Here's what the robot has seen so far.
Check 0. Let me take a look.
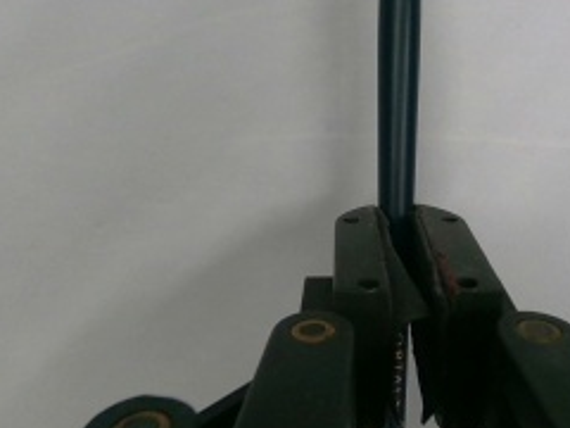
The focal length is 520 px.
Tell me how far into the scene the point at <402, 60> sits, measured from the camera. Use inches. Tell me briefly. Around 3.3 inches.
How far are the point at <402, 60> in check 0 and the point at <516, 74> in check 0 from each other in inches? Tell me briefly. 1.9 inches or so.
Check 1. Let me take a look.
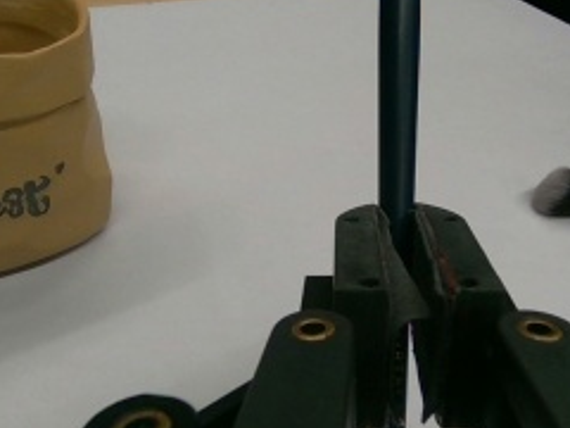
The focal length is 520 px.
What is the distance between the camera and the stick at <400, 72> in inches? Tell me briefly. Roughly 3.3 inches from the viewpoint.
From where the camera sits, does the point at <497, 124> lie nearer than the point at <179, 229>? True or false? False
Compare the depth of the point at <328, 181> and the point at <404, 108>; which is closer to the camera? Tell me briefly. I'd say the point at <404, 108>.
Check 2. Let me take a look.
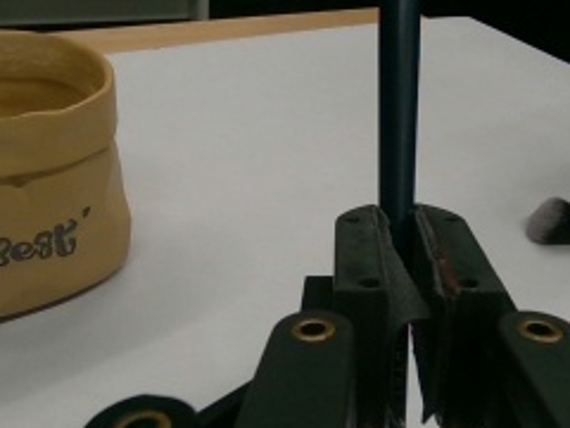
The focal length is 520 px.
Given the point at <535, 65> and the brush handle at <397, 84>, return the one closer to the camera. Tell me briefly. Going with the brush handle at <397, 84>.
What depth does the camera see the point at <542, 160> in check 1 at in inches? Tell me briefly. That's 11.5 inches.
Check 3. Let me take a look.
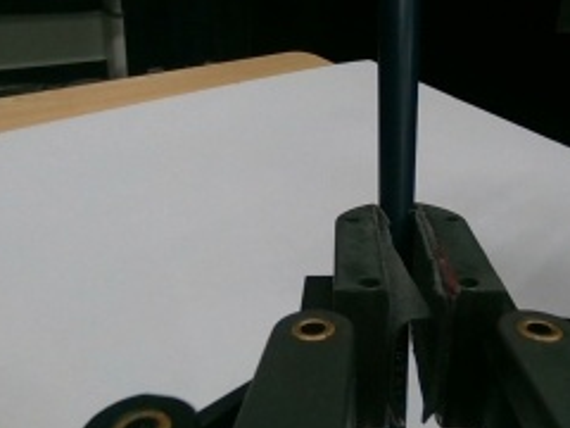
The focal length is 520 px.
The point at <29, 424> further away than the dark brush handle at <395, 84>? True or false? True
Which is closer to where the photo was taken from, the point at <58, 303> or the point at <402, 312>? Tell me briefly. The point at <402, 312> is closer to the camera.
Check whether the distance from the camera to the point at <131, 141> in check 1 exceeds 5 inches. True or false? True
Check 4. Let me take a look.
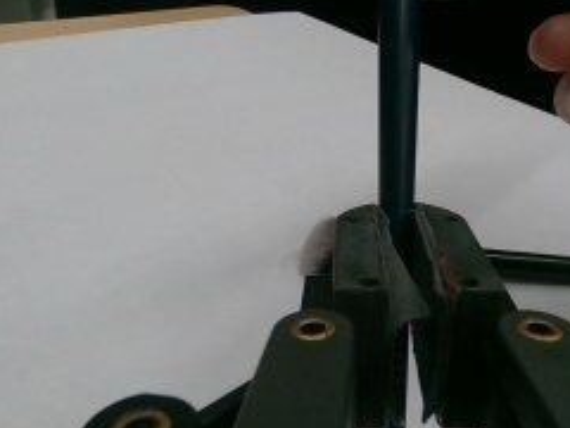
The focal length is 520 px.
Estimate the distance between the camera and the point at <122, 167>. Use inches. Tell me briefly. About 10.7 inches from the camera.
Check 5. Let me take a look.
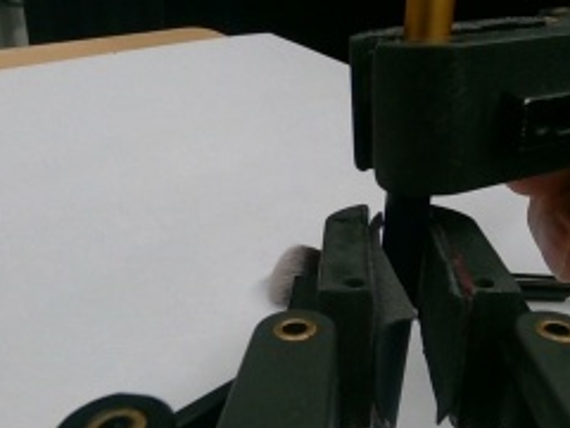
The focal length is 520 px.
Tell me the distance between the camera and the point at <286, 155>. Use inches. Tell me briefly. That's 13.7 inches.
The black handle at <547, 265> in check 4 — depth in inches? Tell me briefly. Somewhere near 9.0 inches.
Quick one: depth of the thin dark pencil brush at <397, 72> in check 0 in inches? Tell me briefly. 3.3 inches from the camera.
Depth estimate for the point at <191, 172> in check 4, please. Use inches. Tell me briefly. About 10.8 inches.
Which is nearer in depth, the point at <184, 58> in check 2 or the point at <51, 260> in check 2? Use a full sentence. It looks like the point at <51, 260> in check 2 is nearer.
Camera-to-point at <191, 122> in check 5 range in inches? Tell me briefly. Close to 14.5 inches.
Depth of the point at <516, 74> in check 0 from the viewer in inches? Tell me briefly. Roughly 4.6 inches.
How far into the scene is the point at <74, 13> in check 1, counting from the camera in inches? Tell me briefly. Close to 6.9 inches.
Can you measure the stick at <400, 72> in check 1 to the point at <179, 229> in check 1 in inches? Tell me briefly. Around 5.7 inches.
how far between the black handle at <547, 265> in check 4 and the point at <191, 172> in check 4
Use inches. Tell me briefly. I get 7.2 inches.
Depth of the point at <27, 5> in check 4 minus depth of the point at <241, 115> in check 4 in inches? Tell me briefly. About 51.1 inches further away.
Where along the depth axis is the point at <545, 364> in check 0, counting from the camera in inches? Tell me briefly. Approximately 2.4 inches.
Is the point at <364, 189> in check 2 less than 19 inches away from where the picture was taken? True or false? True
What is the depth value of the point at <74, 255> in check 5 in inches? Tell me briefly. Roughly 9.4 inches from the viewpoint.
